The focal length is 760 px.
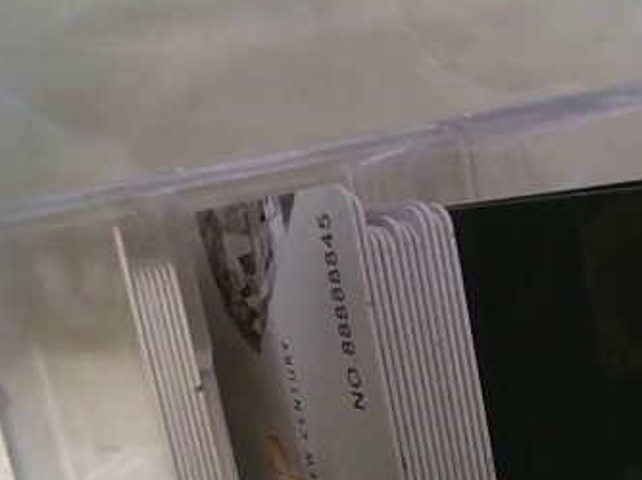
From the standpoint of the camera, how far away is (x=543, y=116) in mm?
146

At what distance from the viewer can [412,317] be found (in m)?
0.088

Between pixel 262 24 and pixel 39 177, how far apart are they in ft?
0.172

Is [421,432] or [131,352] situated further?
[131,352]

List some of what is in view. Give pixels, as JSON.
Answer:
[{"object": "black card", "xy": [587, 384]}]

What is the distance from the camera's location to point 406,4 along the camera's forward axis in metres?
0.147

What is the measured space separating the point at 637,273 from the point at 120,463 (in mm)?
116

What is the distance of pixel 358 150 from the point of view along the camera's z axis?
150 mm

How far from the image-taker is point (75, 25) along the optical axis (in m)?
0.153

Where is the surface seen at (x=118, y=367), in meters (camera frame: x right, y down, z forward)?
(-0.040, 0.026, 0.158)

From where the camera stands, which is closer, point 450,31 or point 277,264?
point 277,264

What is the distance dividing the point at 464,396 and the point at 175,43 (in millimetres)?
95

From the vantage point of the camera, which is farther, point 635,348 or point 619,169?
point 619,169

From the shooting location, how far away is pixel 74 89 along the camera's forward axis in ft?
0.506

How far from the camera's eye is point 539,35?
14.5 centimetres

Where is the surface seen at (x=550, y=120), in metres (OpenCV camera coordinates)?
(0.045, -0.024, 0.146)

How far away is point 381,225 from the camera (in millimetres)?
89
